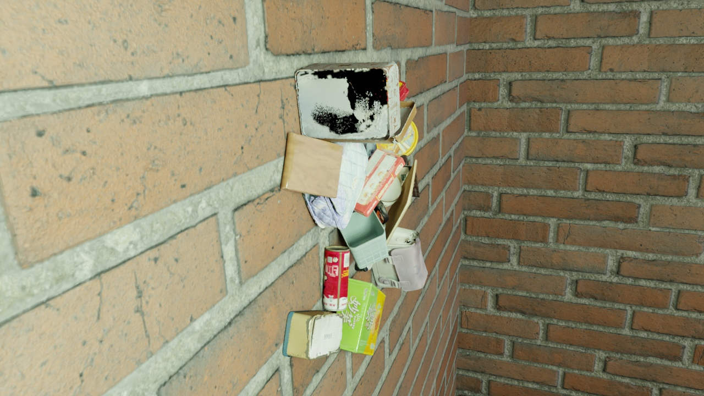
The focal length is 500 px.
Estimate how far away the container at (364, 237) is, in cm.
116.5
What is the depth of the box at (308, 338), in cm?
99.9
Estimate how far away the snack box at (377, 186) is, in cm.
112.0
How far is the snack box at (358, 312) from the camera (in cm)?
120.5
